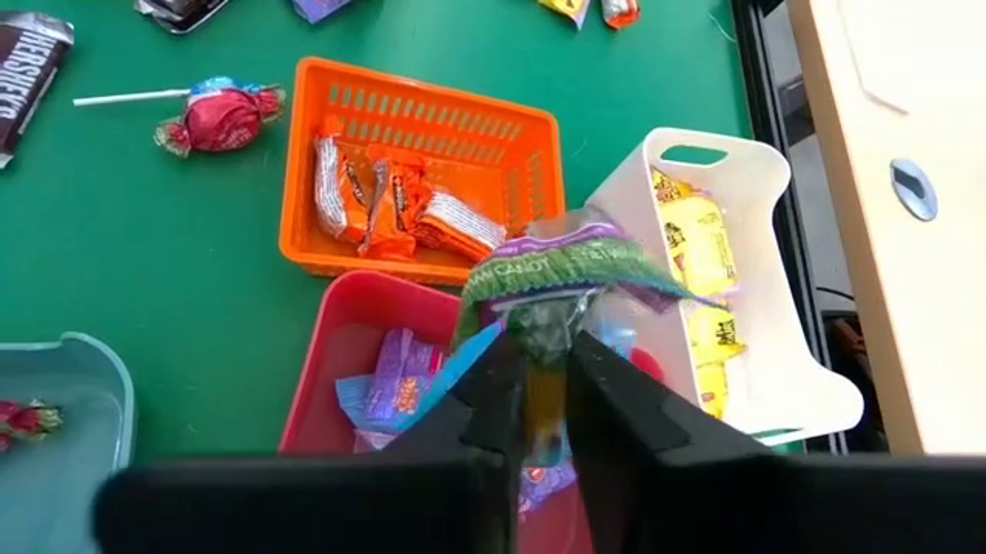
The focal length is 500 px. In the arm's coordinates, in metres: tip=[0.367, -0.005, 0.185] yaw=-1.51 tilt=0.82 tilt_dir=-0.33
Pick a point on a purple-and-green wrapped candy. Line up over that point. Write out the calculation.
Purple-and-green wrapped candy: pixel (573, 270)
Where the gripper would land: (381, 430)
Error right in the picture ~ 0.002 m
Error up in the picture ~ 0.016 m
Picture right, in the arm's axes = (cos(yaw), sin(yaw)) = (cos(-1.51), sin(-1.51)) = (0.061, -0.998)
Picture up, in the arm's axes = (-sin(yaw), cos(yaw)) = (0.998, 0.061)
Move = error right * picture right + error up * picture up = 0.002 * (0.061, -0.998) + 0.016 * (0.998, 0.061) = (0.016, -0.001) m
Target = tip + move = (0.367, -0.005) + (0.016, -0.001) = (0.383, -0.006) m
Distance to move = sqrt(0.016**2 + (-0.001)**2) = 0.016 m
Already lined up (within 0.02 m)? 0.016 < 0.02, so yes
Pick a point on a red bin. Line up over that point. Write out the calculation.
Red bin: pixel (342, 334)
Where the gripper would land: (381, 430)
Error right in the picture ~ -0.026 m
Error up in the picture ~ 0.050 m
Picture right, in the arm's axes = (cos(yaw), sin(yaw)) = (cos(-1.51), sin(-1.51)) = (0.061, -0.998)
Picture up, in the arm's axes = (-sin(yaw), cos(yaw)) = (0.998, 0.061)
Move = error right * picture right + error up * picture up = -0.026 * (0.061, -0.998) + 0.050 * (0.998, 0.061) = (0.048, 0.029) m
Target = tip + move = (0.367, -0.005) + (0.048, 0.029) = (0.415, 0.024) m
Distance to move = sqrt(0.048**2 + 0.029**2) = 0.056 m
Already lined up (within 0.02 m)? 0.056 >= 0.02, so no
